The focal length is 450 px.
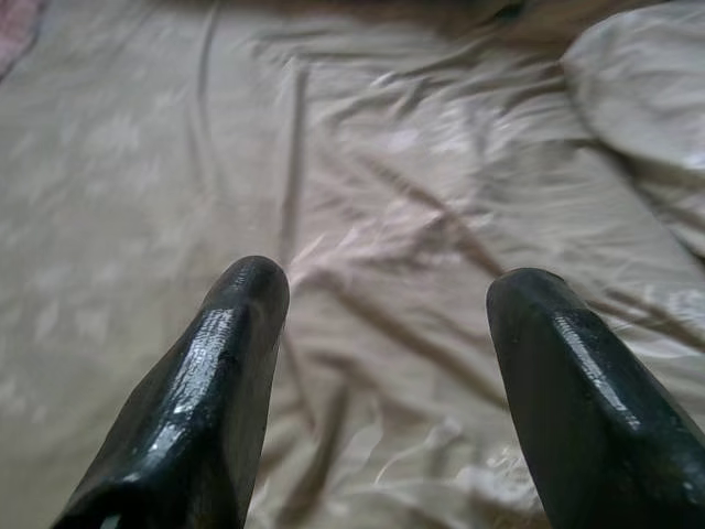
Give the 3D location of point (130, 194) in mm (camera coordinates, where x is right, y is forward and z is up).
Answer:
(-264, 521, 83)

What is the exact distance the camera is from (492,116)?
0.597 m

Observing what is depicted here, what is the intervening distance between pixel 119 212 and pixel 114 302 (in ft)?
0.435

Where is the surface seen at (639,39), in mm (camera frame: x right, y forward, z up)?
(338, 516, 267)

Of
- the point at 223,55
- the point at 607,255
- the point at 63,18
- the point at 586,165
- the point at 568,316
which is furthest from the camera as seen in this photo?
the point at 63,18

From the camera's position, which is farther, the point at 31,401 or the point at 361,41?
the point at 361,41

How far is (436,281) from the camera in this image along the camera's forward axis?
0.417 metres

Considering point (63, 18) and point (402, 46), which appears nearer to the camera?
point (402, 46)

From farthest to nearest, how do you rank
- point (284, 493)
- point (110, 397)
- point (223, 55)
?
1. point (223, 55)
2. point (110, 397)
3. point (284, 493)

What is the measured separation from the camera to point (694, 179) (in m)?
0.405

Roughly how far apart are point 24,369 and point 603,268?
0.531m

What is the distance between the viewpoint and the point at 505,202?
487 mm

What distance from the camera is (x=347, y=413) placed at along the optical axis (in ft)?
1.104

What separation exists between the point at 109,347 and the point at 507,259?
1.230ft

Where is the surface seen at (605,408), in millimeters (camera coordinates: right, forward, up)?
(34, 60, -20)

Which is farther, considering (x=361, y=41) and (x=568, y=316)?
(x=361, y=41)

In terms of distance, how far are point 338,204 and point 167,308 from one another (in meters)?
0.205

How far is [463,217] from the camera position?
0.460 m

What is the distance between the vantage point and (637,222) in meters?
0.457

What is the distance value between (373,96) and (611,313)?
427 millimetres

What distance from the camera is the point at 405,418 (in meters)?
0.335

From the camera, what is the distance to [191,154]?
0.562 m

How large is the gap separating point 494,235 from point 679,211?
0.178m
